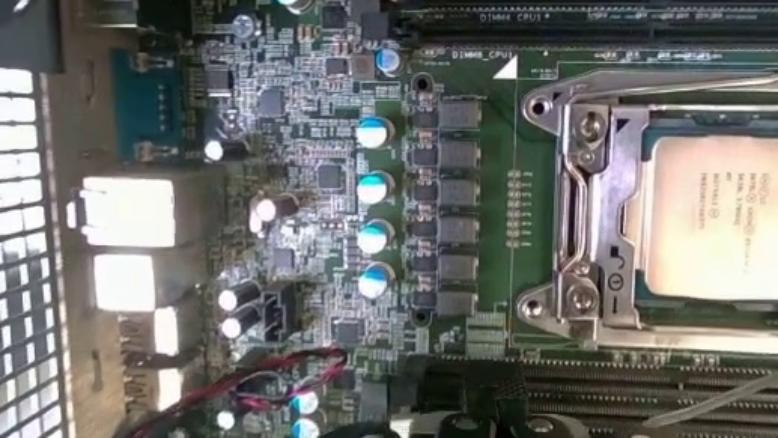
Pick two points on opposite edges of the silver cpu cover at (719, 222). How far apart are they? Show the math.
True span ~ 7.4 cm
Opposite edges: (716, 350), (724, 75)
Apparent span = sqrt((724 - 716)**2 + (350 - 75)**2) = 275 px
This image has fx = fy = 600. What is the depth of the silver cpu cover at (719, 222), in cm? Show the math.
Depth = focal length * true span / apparent span = 600 * 7.4 / 275 = 16.1 cm
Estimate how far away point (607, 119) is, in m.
0.15
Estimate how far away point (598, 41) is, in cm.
15.2
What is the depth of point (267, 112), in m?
0.17
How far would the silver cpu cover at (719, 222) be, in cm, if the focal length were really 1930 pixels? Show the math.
Depth = focal length * true span / apparent span = 1930 * 7.4 / 275 = 51.9 cm
